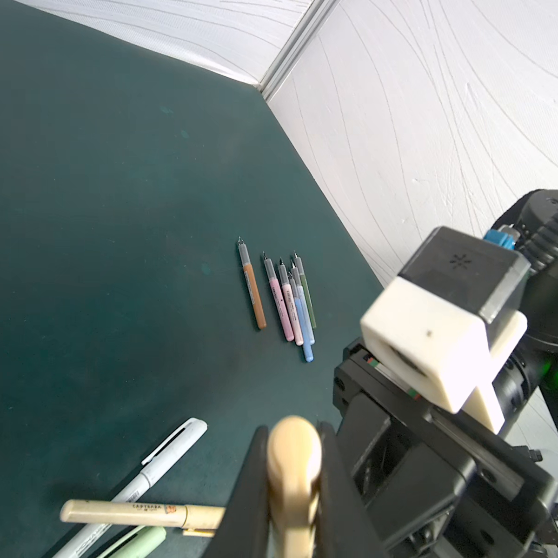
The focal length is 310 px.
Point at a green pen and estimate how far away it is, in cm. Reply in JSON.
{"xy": [298, 260], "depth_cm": 48.3}
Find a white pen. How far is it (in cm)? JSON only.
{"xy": [177, 444], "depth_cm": 25.0}
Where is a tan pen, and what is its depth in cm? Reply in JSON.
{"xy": [192, 518], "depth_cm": 22.8}
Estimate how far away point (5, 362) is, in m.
0.21
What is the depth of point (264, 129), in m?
0.65
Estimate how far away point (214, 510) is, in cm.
24.3
